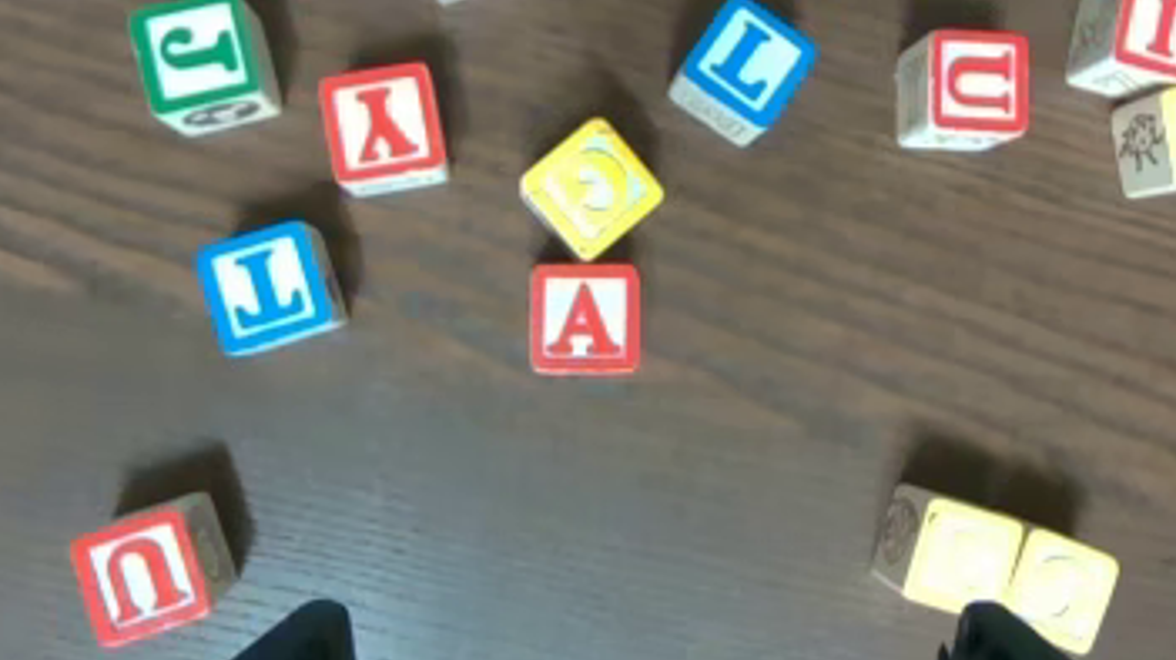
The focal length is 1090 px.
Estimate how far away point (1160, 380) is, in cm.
35.5
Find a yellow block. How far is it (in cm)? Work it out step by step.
Position in the image: (591, 192)
Edge pixels: (555, 147), (625, 232)
Apparent size = √((625 - 555)² + (232 - 147)²) = 110 px
Physical size ≈ 3.1 cm
Distance = focal length × physical size / apparent size = 1090 × 3.1 / 110 = 30.7 cm
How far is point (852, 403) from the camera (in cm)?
34.3
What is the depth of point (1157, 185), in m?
0.337
